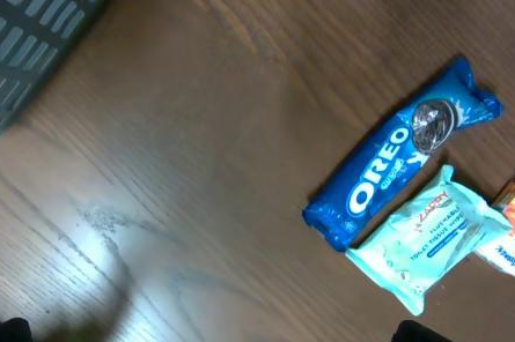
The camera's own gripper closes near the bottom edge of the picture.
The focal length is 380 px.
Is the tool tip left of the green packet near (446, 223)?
yes

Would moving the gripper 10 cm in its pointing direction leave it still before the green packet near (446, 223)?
yes

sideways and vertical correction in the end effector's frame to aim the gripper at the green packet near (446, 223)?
right: 20.5 cm, down: 8.1 cm

